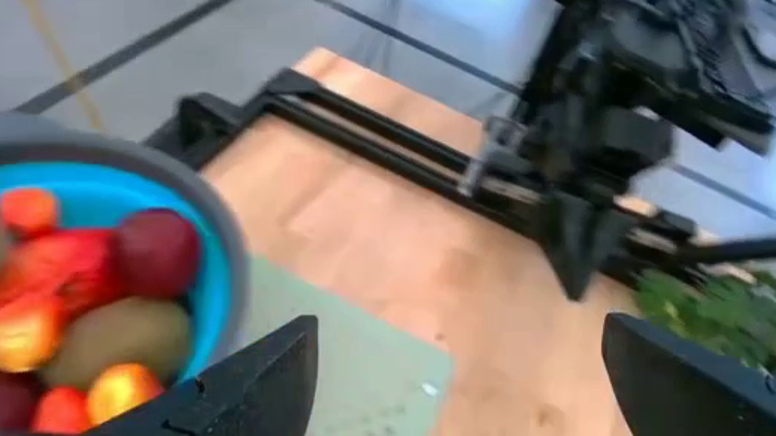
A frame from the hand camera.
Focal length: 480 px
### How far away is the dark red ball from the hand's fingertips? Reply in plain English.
I'd put it at 0.193 meters.

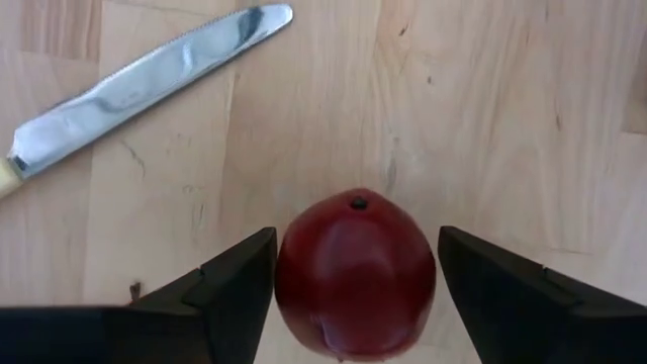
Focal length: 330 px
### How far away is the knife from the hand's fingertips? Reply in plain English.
I'd put it at 0.093 meters.

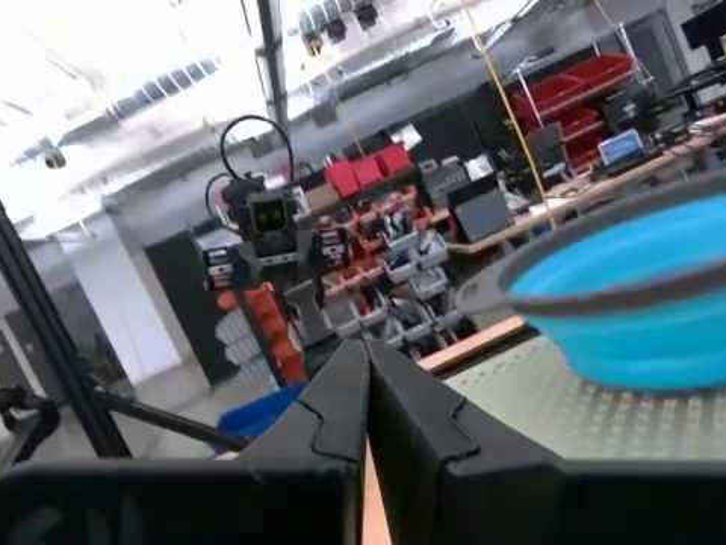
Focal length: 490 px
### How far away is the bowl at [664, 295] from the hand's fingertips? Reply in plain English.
I'd put it at 0.184 meters.

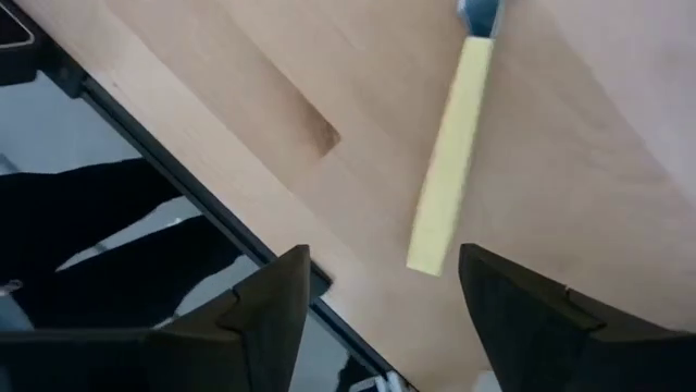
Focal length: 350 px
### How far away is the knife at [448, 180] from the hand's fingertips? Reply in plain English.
I'd put it at 0.064 meters.

